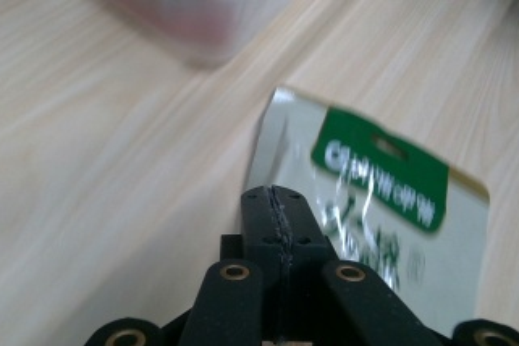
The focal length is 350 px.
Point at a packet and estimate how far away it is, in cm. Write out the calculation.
Pixel: (400, 207)
Opposite edges: (259, 135), (480, 271)
Size in pixels = √((480 − 259)² + (271 − 135)²) = 259 px
Real size ≈ 12.8 cm
Depth = focal length × real size / size in pixels = 350 × 12.8 / 259 = 17.3 cm
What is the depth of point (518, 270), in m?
0.18
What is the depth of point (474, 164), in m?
0.20
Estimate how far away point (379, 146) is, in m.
0.18
